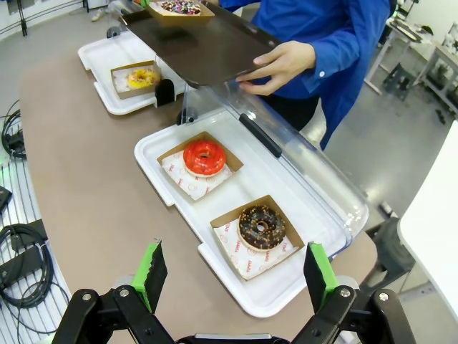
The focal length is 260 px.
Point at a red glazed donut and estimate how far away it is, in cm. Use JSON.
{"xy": [204, 157], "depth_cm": 55.5}
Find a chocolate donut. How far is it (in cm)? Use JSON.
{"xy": [258, 239], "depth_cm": 46.7}
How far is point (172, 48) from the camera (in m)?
0.450
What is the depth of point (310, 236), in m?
0.522
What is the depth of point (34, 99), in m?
0.622
